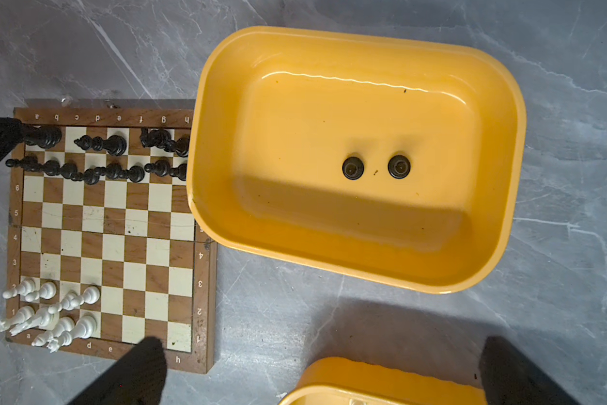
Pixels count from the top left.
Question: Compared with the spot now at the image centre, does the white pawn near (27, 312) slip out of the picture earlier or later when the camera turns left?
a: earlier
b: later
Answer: b

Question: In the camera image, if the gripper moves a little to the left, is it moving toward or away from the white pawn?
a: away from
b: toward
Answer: b

